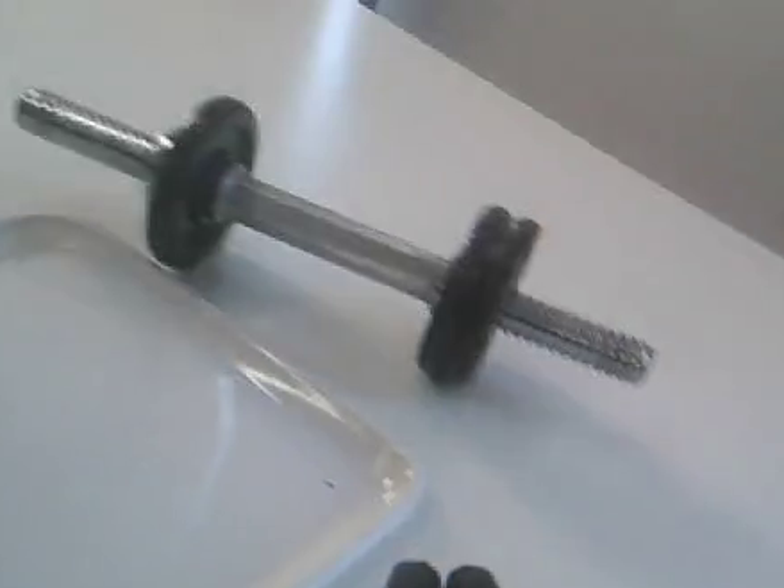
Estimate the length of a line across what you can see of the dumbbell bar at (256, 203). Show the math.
Real size ≈ 33.0 cm
Edges: (18, 99), (645, 373)
Size in pixels = √((645 − 18)² + (373 − 99)²) = 684 px
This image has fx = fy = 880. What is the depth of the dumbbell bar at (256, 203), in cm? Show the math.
Distance = focal length × real size / size in pixels = 880 × 33.0 / 684 = 42.5 cm
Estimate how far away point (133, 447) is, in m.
0.344
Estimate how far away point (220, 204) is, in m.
0.425
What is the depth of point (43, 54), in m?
0.602
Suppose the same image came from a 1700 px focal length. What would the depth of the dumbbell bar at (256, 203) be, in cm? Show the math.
Distance = focal length × real size / size in pixels = 1700 × 33.0 / 684 = 82.0 cm
